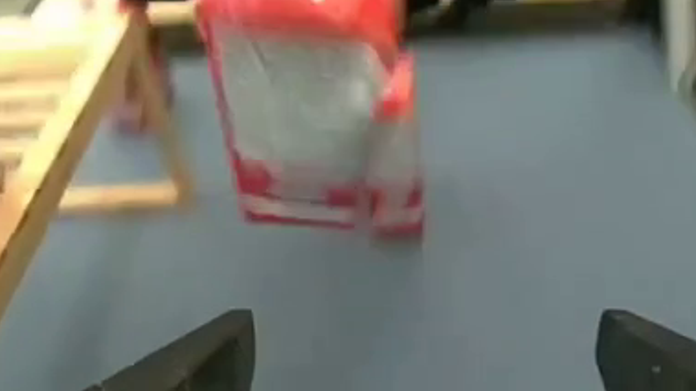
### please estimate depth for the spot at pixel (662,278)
41.9 centimeters.

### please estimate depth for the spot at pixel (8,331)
44.0 centimeters.

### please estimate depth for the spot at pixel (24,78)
37.9 centimeters.

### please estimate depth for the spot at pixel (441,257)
45.2 centimeters.

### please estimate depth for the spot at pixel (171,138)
48.5 centimeters.

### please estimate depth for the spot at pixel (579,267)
43.3 centimeters.

